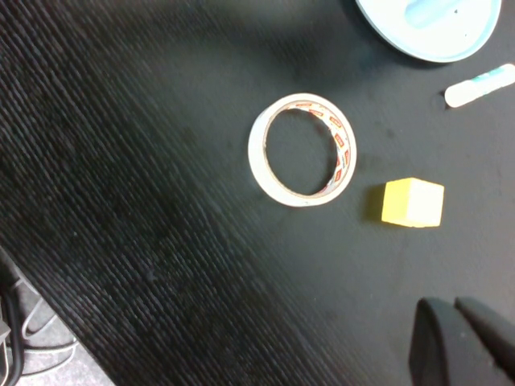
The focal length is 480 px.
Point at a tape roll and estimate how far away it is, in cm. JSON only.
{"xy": [311, 104], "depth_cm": 44.1}
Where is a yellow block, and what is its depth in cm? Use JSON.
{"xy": [414, 200], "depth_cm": 44.8}
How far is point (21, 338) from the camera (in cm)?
112.6
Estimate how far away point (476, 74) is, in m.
0.547
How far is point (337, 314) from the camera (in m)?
0.454
